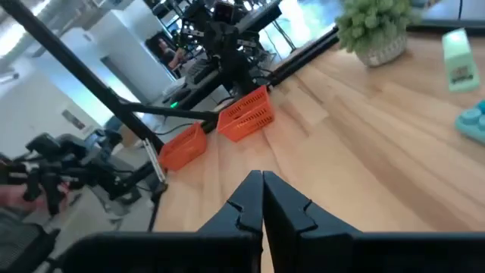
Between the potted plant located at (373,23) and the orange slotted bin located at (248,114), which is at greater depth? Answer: orange slotted bin
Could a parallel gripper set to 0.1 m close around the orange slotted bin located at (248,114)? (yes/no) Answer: No
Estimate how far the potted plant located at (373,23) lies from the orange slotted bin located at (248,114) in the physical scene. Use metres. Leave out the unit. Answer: 0.309
